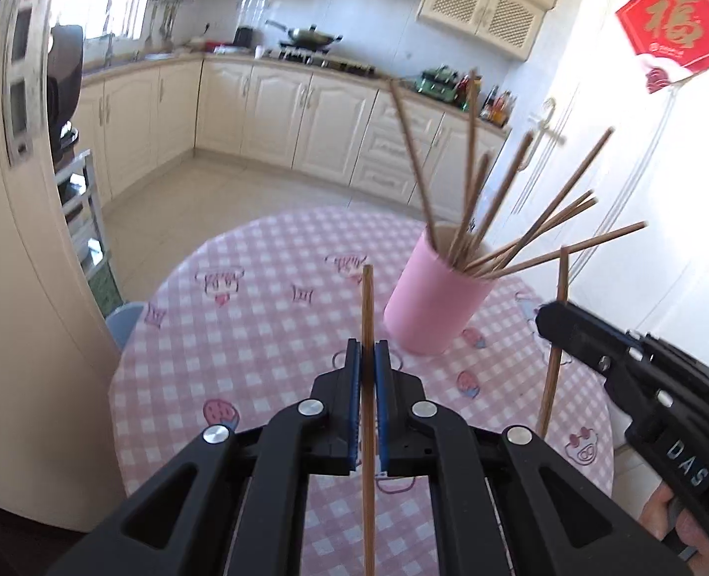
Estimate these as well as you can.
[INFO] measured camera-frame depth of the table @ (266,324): 10.9 in
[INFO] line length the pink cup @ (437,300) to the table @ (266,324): 6.1 in
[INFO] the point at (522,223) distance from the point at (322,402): 33.2 in
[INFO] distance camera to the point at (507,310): 15.1 in
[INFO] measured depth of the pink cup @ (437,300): 9.8 in
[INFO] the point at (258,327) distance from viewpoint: 10.7 in
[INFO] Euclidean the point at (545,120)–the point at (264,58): 67.0 in
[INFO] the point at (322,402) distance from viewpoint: 3.2 in
